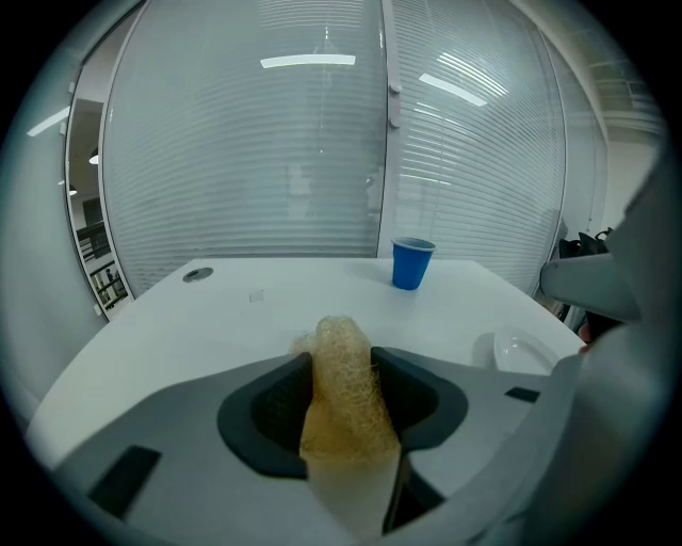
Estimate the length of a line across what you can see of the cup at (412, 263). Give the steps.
Actual span ≈ 5.3 cm
Edges: (393, 263), (427, 263)
Span in the image = 427 − 393 = 34 px
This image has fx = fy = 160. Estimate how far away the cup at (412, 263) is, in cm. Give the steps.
Depth = focal length × actual span / span in the image = 160 × 5.3 / 34 = 24.9 cm
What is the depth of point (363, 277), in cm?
28.8
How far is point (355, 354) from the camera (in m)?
0.090
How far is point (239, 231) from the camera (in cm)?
38.8
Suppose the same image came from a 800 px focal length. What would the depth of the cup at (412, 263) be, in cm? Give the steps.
Depth = focal length × actual span / span in the image = 800 × 5.3 / 34 = 124.7 cm
